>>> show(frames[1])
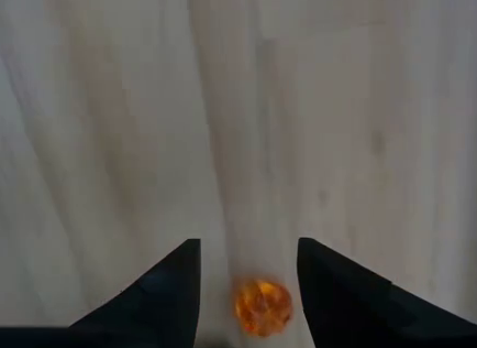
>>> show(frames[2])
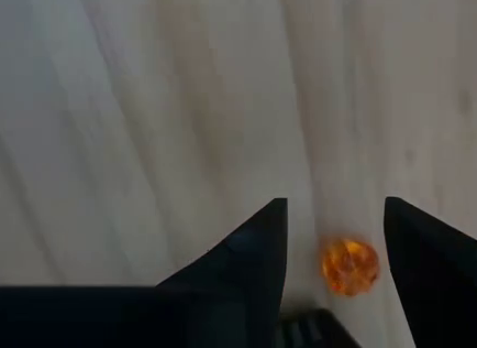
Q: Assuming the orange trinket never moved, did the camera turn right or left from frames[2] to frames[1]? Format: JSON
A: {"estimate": "right"}
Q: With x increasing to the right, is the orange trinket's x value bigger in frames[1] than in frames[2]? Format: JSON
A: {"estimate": "no"}
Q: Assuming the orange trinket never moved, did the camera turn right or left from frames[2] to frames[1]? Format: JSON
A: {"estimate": "right"}
